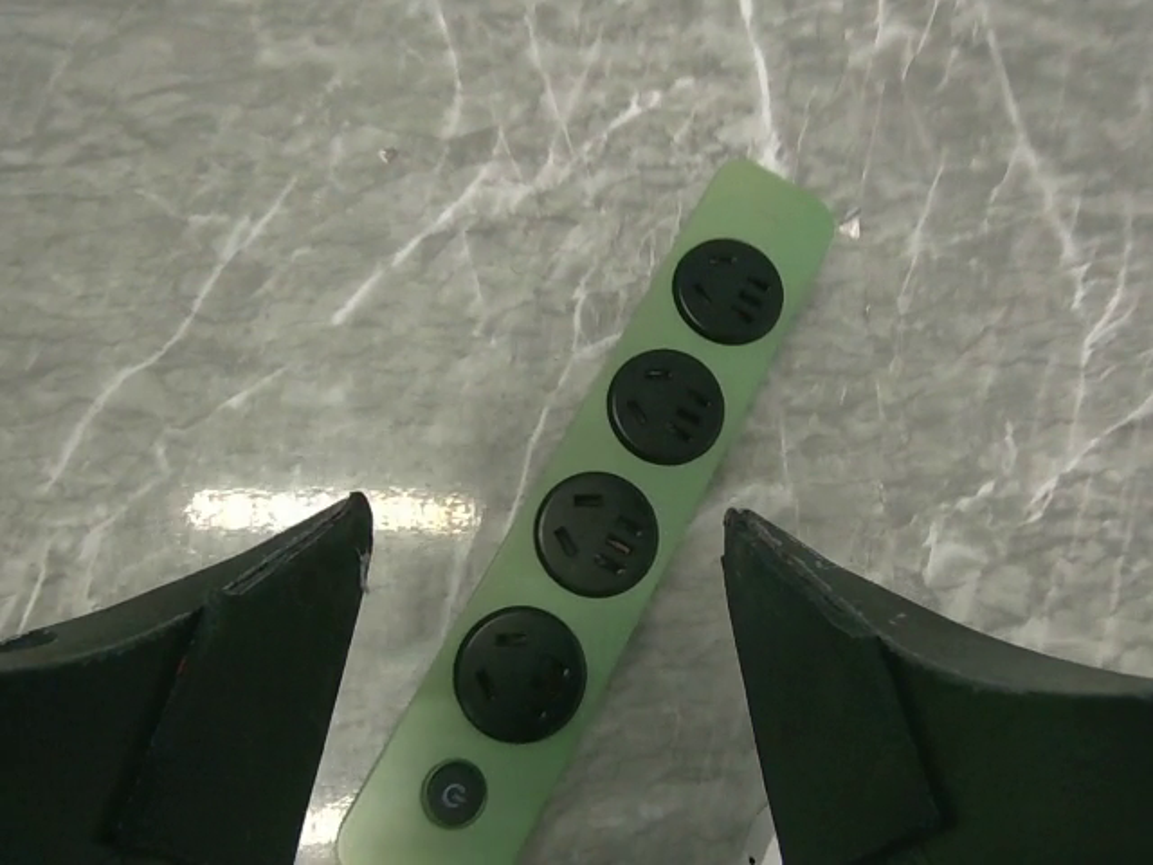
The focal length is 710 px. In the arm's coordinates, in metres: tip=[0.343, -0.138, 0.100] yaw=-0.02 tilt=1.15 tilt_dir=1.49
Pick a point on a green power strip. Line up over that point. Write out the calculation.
Green power strip: pixel (454, 793)
Where the gripper would land: (525, 549)
Error right in the image ≈ -0.017 m
Error up in the image ≈ -0.065 m
Image right, in the arm's axes = (cos(yaw), sin(yaw)) = (cos(-0.02), sin(-0.02)) = (1.000, -0.020)
Image up, in the arm's axes = (-sin(yaw), cos(yaw)) = (0.020, 1.000)
Move = error right × image right + error up × image up = -0.017 × (1.000, -0.020) + (-0.065) × (0.020, 1.000) = (-0.018, -0.065) m
New position = tip + move = (0.343, -0.138) + (-0.018, -0.065) = (0.325, -0.203) m
Length of the move = √((-0.018)² + (-0.065)²) = 0.067 m
Lined up before moving (within 0.02 m)? 0.067 ≥ 0.02, so no
